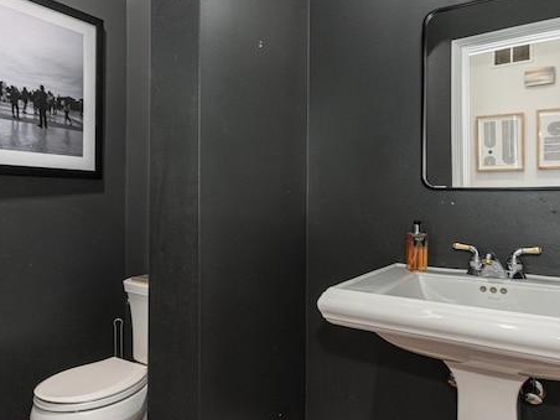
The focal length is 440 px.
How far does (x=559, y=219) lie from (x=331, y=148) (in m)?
0.79

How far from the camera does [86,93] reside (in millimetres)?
2177

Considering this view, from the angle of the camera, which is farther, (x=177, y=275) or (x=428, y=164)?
(x=428, y=164)

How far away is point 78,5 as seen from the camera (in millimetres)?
2143

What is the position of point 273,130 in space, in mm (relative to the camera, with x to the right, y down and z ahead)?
(-26, -280, 1574)

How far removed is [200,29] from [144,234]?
4.59 feet

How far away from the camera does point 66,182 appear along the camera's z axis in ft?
6.92

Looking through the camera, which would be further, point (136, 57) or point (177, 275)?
point (136, 57)

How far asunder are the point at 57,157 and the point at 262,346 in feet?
4.34

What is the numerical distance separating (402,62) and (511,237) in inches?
27.6

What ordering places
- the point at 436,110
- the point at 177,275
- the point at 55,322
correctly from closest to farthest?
the point at 177,275 < the point at 436,110 < the point at 55,322

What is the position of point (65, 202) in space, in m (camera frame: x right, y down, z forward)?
(-1.04, -0.04, 2.10)

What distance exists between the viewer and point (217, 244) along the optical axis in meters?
1.32

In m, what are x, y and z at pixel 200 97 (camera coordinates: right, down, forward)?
(-0.23, -0.32, 1.26)

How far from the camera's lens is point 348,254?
1711 millimetres

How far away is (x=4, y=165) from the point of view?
1.85 meters

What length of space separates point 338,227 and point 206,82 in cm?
77

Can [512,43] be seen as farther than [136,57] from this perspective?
No

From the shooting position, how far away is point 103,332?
229 cm

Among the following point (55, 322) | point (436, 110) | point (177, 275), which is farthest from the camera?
point (55, 322)

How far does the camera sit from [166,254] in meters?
1.34

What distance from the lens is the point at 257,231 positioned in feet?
4.91

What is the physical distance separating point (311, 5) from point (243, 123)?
0.70m
